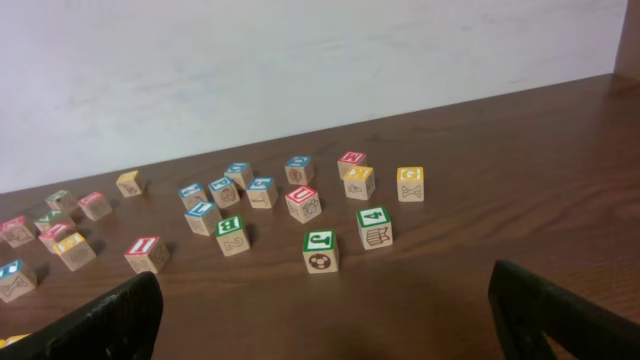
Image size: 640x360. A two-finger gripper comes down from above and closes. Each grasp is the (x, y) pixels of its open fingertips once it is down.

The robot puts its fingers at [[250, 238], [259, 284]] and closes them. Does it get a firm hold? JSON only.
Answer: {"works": false, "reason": "finger_hits_object"}

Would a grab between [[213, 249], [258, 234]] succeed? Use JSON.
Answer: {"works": true}

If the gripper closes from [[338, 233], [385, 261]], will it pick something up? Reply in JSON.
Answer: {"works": false, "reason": "slips"}

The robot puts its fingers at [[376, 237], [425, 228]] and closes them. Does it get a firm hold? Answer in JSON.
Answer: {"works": false, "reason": "finger_hits_object"}

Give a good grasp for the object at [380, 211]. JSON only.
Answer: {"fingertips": [[350, 238], [399, 229]]}

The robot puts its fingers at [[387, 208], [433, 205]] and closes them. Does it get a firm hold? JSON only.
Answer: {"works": false, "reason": "misses"}

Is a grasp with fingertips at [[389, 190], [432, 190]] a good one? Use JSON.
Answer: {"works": true}

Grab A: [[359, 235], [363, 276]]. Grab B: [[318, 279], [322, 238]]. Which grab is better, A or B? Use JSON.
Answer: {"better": "B", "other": "misses"}

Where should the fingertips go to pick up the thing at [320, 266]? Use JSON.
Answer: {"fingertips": [[298, 258], [350, 255]]}

